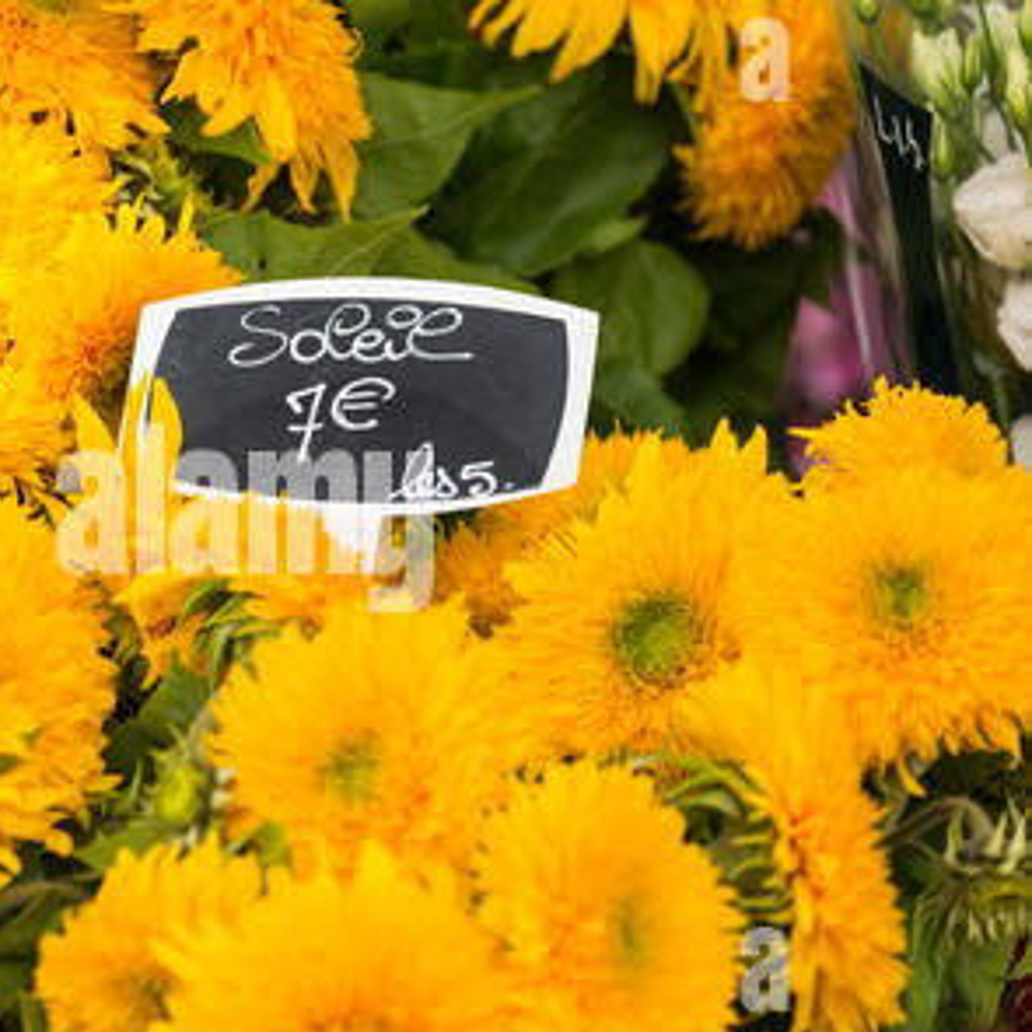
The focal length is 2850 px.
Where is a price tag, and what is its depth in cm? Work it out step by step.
Location: (372, 393)
Opposite edges: (138, 383), (585, 400)
Size in the image = √((585 − 138)² + (400 − 383)²) = 447 px
True size ≈ 12.9 cm
Distance from the camera = focal length × true size / size in the image = 2850 × 12.9 / 447 = 82.2 cm
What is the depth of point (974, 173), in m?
0.88
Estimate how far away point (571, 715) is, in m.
0.76
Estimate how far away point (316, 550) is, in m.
0.77
